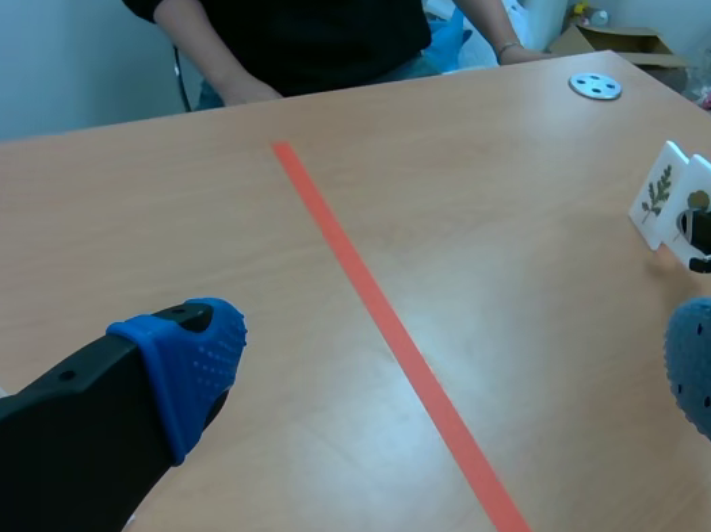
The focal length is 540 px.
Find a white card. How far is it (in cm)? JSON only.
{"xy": [666, 172], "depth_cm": 50.0}
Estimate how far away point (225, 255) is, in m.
0.458
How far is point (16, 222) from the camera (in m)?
0.461
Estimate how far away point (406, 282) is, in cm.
45.8
